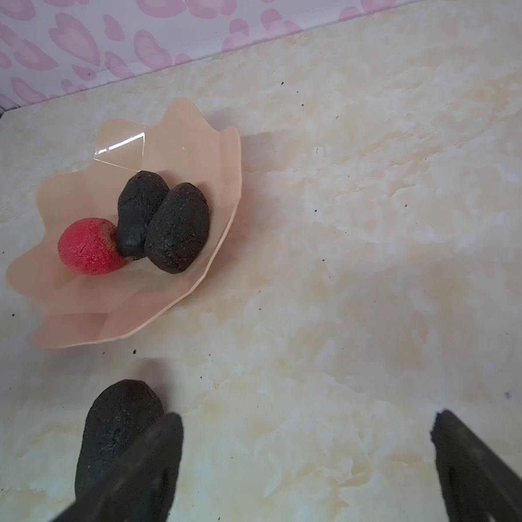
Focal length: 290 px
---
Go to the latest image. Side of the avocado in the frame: left.
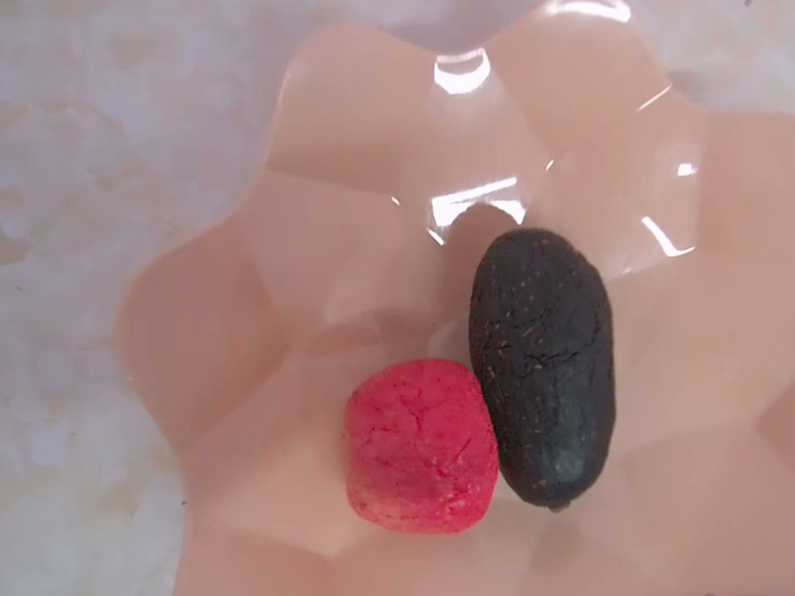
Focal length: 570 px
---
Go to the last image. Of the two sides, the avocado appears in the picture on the right.
